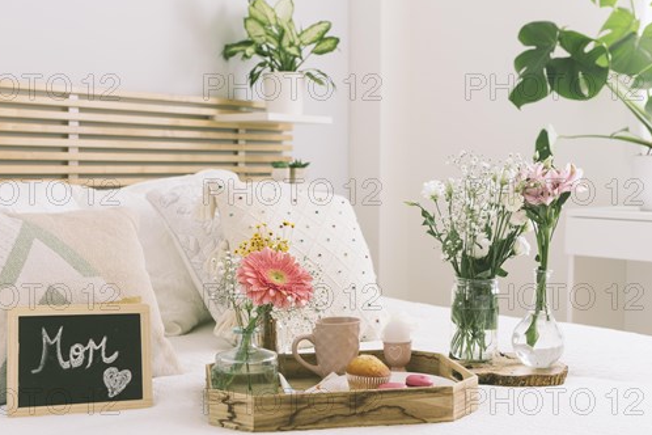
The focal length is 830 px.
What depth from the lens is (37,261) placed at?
1.51 m

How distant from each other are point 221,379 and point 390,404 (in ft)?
0.91

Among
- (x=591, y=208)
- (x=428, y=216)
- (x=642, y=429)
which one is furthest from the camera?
(x=591, y=208)

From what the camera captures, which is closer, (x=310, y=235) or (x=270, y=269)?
(x=270, y=269)

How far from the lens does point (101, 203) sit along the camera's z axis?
2039 millimetres

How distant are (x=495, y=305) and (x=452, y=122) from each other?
2.16 metres

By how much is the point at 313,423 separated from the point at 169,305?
2.62 ft

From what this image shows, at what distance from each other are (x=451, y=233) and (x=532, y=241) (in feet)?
6.51

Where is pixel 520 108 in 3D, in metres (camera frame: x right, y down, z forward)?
(0.75, -0.42, 3.21)

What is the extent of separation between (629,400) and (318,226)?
83 centimetres

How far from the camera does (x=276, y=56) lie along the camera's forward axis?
9.81ft

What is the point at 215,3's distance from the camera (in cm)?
300

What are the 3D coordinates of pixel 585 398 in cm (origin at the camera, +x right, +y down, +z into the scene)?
(45, 32, 145)

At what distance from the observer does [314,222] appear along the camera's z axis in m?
2.00

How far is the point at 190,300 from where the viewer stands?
2.03 metres

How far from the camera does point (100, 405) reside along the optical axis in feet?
4.69

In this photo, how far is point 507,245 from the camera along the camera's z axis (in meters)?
1.64

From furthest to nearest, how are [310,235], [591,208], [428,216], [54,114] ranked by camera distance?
[591,208] → [54,114] → [310,235] → [428,216]

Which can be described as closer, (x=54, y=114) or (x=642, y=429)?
(x=642, y=429)

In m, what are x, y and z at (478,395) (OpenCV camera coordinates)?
(0.26, 0.30, 1.42)

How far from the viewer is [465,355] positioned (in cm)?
162

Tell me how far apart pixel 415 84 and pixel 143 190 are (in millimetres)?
1879
